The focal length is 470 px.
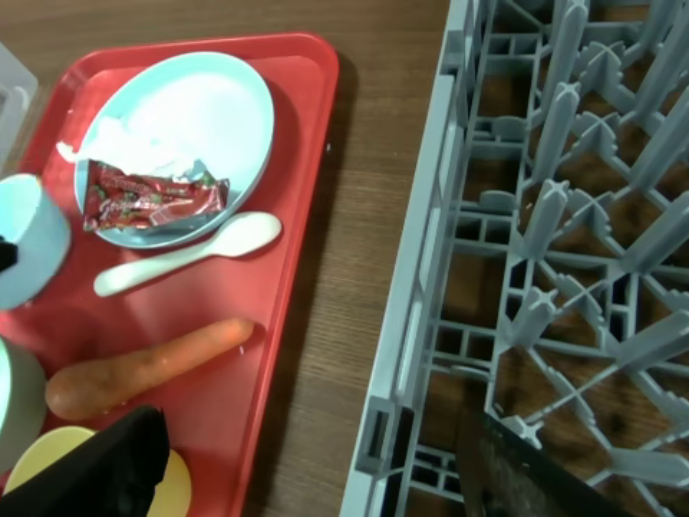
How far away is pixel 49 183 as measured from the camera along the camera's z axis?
1.362ft

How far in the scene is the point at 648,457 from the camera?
7.88 inches

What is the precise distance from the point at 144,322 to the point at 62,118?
9.88 inches

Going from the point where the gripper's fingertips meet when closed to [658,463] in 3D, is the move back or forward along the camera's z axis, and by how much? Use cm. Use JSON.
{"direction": "forward", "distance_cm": 9.9}

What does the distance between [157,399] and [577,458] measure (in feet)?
0.851

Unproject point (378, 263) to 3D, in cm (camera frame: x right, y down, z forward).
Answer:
(2.2, 0.3, 31.7)

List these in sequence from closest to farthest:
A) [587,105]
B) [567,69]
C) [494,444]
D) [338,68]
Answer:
[494,444], [567,69], [587,105], [338,68]

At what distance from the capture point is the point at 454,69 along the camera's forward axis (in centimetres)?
24.0

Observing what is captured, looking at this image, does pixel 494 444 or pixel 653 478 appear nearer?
pixel 494 444

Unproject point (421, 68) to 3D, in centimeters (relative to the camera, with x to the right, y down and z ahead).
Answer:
(5.8, -14.7, 36.5)

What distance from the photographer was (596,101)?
314 millimetres

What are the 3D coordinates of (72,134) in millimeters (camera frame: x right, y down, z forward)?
(-265, -121, 431)

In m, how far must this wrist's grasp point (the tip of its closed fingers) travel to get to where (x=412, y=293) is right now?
0.117

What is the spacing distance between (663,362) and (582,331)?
0.038 meters

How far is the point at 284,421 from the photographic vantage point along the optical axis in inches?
11.53

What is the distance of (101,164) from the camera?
365 mm

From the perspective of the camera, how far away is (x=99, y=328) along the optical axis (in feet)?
1.132

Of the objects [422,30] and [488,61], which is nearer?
[488,61]

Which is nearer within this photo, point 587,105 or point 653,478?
point 653,478

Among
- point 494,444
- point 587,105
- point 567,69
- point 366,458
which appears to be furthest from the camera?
point 587,105

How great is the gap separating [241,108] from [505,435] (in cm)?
36.1

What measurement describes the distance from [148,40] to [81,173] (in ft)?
0.544

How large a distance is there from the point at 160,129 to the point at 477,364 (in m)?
0.324

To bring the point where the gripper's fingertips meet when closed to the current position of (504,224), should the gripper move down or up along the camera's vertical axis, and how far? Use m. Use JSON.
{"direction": "up", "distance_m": 0.055}

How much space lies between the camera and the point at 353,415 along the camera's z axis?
28.5cm

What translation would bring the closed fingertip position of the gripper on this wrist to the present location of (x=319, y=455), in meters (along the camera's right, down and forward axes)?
(-0.008, 0.085, 0.187)

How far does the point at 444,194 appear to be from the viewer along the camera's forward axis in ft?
0.783
